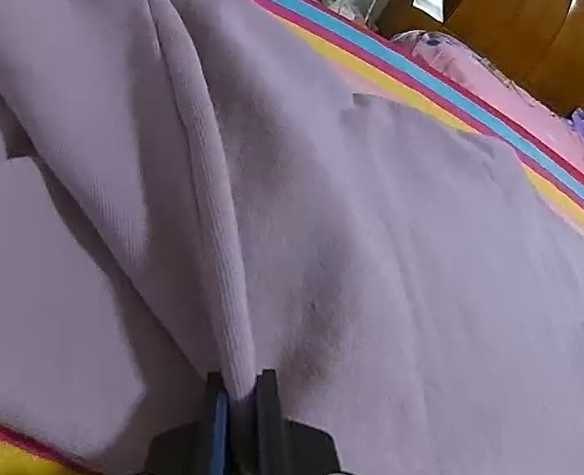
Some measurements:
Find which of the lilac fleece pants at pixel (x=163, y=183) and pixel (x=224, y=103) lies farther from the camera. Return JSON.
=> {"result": "pixel (x=224, y=103)"}
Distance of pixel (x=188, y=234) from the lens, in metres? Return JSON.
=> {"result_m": 0.151}
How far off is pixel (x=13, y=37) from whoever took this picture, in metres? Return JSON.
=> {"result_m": 0.174}
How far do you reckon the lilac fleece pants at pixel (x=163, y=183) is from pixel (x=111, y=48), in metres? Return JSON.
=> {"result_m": 0.072}
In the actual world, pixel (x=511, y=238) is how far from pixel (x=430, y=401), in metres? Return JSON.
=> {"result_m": 0.162}
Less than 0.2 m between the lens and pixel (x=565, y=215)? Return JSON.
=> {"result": false}
